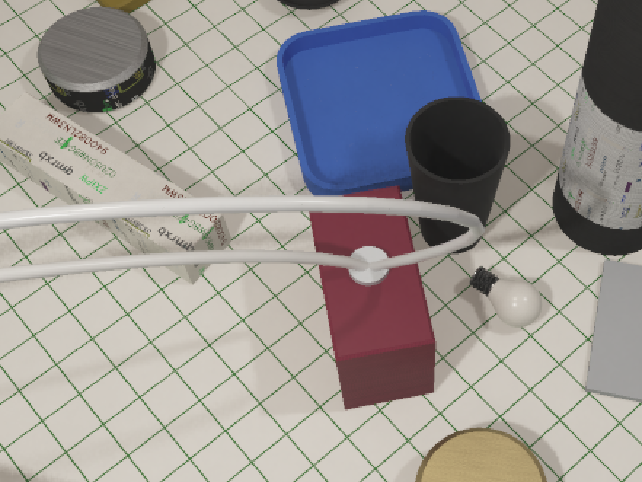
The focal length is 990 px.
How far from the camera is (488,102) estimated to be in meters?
0.792

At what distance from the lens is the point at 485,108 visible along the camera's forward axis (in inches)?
25.67

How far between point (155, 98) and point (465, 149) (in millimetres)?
269

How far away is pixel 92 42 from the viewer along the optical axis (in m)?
0.806

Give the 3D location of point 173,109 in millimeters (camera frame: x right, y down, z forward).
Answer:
(-115, -104, 812)

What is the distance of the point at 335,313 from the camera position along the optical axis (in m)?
0.612

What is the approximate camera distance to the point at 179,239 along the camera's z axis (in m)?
0.705

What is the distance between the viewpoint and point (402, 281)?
2.029ft

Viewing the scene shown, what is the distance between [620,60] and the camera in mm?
546

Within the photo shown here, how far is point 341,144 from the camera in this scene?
2.558 ft

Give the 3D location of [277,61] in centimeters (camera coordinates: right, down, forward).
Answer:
(-3.4, -14.3, 80.4)
